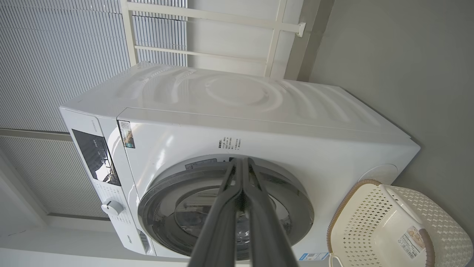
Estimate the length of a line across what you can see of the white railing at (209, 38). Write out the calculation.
Real size: about 84.9 cm
Endpoints: (126, 38), (278, 38)
Size in pixels = 278 - 126 = 152 px
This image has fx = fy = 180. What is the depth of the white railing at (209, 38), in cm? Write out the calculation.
Depth = focal length * real size / size in pixels = 180 * 84.9 / 152 = 100.5 cm
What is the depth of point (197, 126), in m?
0.376
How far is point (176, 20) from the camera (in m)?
1.012
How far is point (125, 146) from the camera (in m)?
0.409
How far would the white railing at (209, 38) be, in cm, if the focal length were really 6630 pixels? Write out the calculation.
Depth = focal length * real size / size in pixels = 6630 * 84.9 / 152 = 3703.2 cm
